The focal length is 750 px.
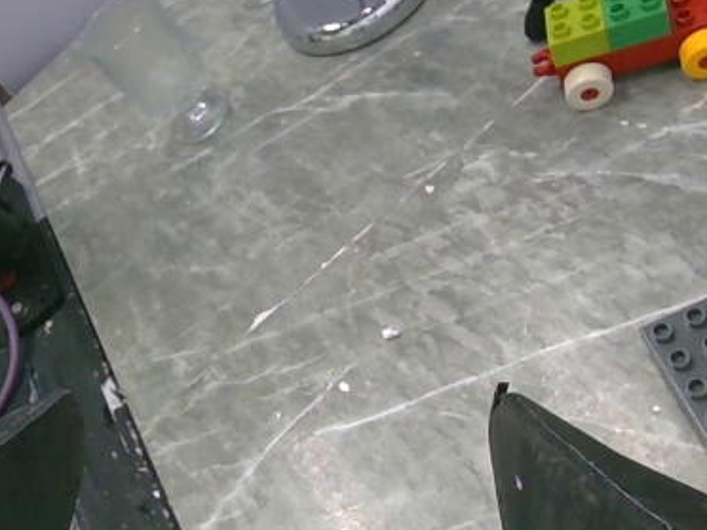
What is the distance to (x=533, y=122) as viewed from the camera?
0.485m

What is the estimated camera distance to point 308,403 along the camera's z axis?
1.471ft

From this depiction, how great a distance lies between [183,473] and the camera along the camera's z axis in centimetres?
46.2

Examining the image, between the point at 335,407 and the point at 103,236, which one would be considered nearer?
the point at 335,407

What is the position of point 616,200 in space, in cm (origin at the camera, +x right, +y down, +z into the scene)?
(14.7, -3.5, 43.0)

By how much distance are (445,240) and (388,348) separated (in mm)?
77

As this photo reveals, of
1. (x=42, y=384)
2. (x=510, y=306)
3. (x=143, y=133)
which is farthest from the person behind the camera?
(x=143, y=133)

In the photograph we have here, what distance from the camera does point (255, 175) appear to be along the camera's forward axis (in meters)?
0.577

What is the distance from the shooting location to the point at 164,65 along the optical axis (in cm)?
61.2

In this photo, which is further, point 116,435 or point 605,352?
point 116,435

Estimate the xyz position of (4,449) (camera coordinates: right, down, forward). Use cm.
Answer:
(-5.3, 2.8, 10.8)

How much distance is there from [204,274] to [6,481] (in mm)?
443

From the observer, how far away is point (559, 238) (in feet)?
1.422

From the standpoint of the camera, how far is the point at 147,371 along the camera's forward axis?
0.522 m

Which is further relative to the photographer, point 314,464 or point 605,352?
point 314,464

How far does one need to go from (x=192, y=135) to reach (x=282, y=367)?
0.851 ft

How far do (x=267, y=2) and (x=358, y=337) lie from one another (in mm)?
374

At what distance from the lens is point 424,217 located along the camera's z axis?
48.3cm

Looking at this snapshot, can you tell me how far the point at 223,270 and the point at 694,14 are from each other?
335 mm

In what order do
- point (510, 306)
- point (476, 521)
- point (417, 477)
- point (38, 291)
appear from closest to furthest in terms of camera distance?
1. point (476, 521)
2. point (417, 477)
3. point (510, 306)
4. point (38, 291)

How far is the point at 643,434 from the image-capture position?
1.175 feet

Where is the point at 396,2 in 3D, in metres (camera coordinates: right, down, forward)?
(0.032, -0.199, 0.587)

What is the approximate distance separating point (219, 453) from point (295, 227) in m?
0.166
